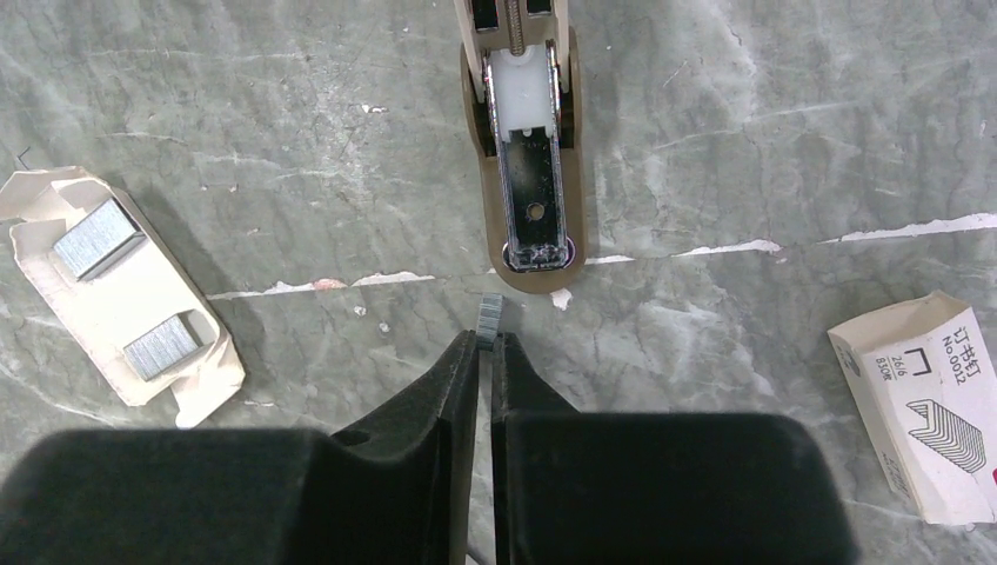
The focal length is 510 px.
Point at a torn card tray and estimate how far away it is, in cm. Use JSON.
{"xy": [119, 296], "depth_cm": 15.8}
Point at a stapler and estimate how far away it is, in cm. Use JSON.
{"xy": [532, 200], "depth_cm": 13.0}
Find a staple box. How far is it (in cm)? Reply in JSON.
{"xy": [929, 406], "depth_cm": 12.6}
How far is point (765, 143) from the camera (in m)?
0.137
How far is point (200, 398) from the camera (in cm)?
15.8
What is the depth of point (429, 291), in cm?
15.3
